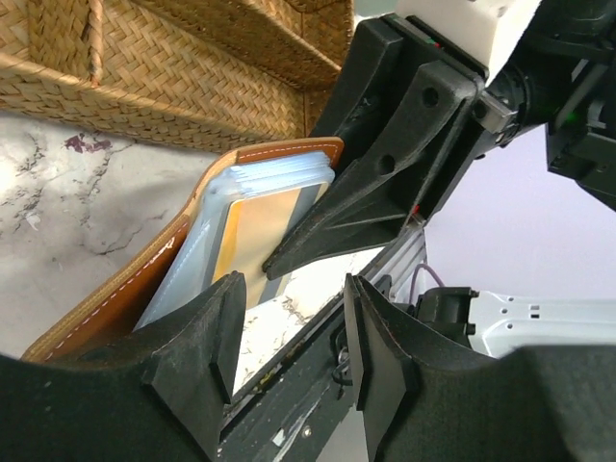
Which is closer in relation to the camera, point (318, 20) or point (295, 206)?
point (295, 206)

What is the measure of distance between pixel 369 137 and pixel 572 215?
59.7 centimetres

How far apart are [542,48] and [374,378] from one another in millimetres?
194

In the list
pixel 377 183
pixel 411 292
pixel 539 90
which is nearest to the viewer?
pixel 377 183

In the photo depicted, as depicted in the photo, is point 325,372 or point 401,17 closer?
point 401,17

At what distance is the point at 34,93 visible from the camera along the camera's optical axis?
15.0 centimetres

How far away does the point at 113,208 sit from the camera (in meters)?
0.22

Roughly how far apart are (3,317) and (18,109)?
96 millimetres

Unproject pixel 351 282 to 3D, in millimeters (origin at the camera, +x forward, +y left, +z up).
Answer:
(132, -14, -16)

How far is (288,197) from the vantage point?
16.1 cm

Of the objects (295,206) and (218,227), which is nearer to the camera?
(218,227)

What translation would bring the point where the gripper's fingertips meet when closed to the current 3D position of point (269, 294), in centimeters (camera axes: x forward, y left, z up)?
(6.6, 1.7, -1.4)

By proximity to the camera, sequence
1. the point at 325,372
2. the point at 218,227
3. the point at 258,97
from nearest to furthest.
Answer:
the point at 218,227, the point at 258,97, the point at 325,372

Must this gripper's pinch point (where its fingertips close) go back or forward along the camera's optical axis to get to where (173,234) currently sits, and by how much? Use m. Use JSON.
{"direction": "back", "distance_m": 0.021}

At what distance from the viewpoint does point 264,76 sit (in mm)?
336

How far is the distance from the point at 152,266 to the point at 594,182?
23.7 centimetres

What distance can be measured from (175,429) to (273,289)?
139mm

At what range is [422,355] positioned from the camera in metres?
0.07

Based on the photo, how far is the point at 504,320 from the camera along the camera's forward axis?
1.329ft

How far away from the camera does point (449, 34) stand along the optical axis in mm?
160

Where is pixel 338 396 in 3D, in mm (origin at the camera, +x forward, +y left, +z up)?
(457, -33, -195)

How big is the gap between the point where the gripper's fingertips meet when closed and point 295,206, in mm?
38

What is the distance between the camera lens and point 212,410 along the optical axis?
102mm

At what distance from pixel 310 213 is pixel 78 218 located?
128 mm

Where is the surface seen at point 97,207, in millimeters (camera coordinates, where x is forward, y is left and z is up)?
(212, 121, 16)

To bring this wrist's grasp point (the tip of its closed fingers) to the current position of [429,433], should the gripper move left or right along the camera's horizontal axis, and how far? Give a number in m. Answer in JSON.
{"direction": "right", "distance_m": 0.025}

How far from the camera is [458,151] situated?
17.7cm
